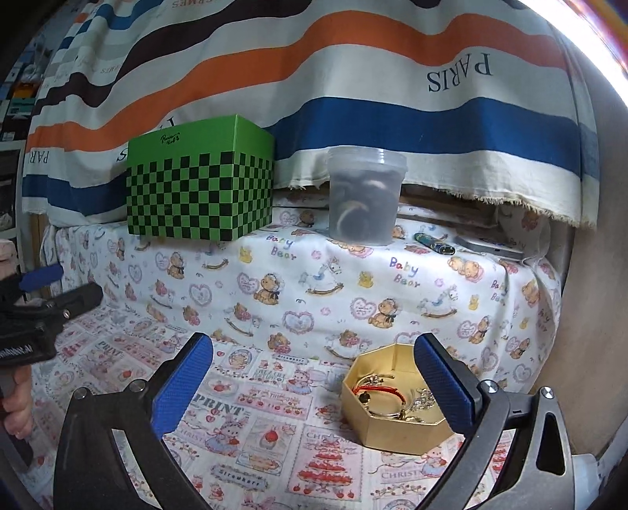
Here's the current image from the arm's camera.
Checking: how far is the point at (174,332) from my camera right now? Answer in a sentence.
Answer:
Seen from the camera, the point at (174,332) lies at a depth of 28.8 centimeters.
Determine the distance from the point at (415,195) to the point at (203,212). Answer in a sentence.
Answer:
Between the point at (415,195) and the point at (203,212), the distance is 31.1 centimeters.
What's the z-distance of the point at (172,365) from the camera? Answer in a sentence.
Answer:
Relative to the camera, the point at (172,365) sits at a depth of 7.4 centimeters.
For the point at (127,330) and the point at (203,212), whose distance to the camera is larger? Answer in a sentence.
Answer:
Given the point at (127,330) and the point at (203,212), the farther one from the lens is the point at (127,330).
Order the point at (415,195) and the point at (320,260) by distance to the camera: which is closest? Answer in a sentence.
Answer:
In the comparison between the point at (415,195) and the point at (320,260), the closer to the camera is the point at (320,260).
Checking: how far is the point at (371,402) from my camera right now? Answer in a sentence.
Answer:
Measured from the camera, the point at (371,402) is 20.6 centimeters away.
